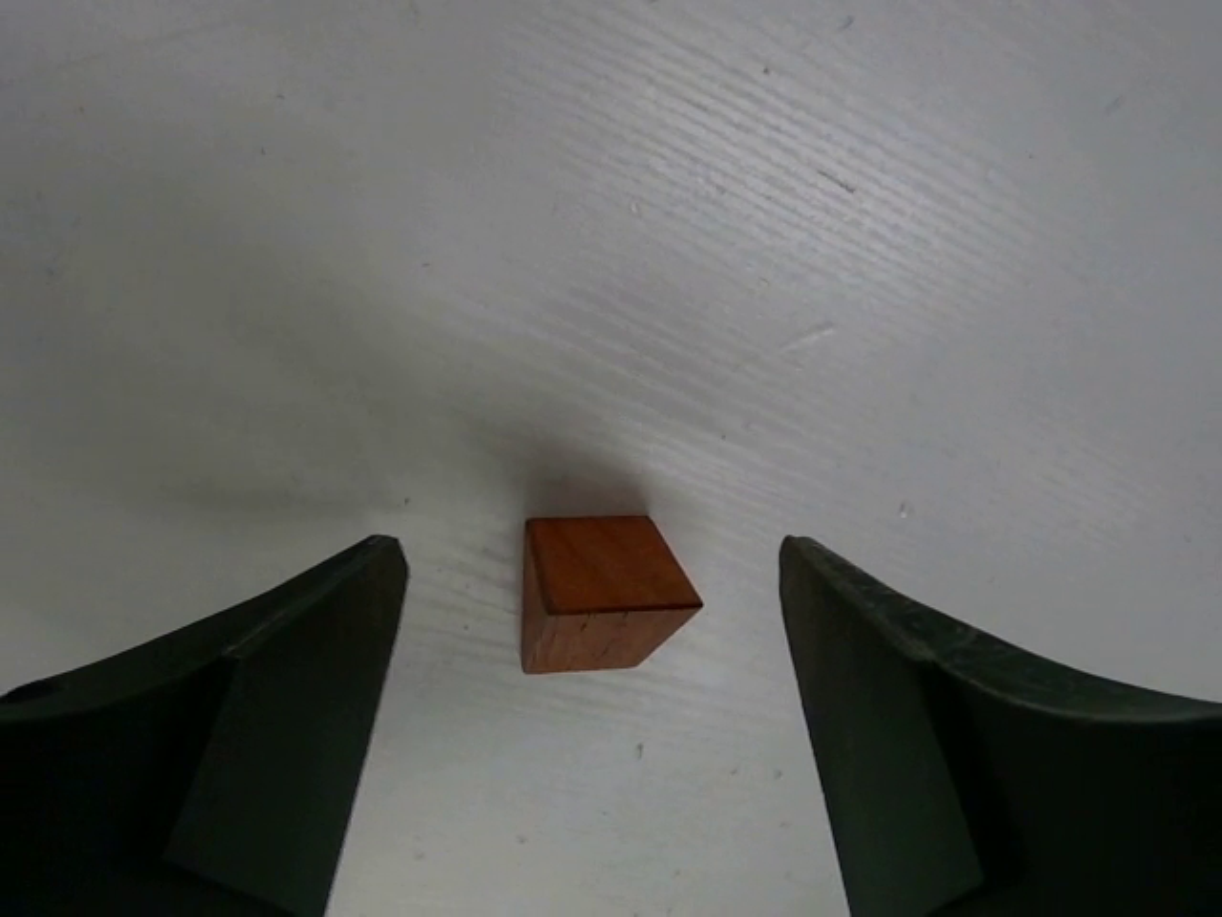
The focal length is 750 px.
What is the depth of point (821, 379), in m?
0.166
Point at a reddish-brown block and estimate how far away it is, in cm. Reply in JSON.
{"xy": [608, 591], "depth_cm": 13.6}
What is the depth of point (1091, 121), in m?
0.158
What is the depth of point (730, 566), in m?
0.178
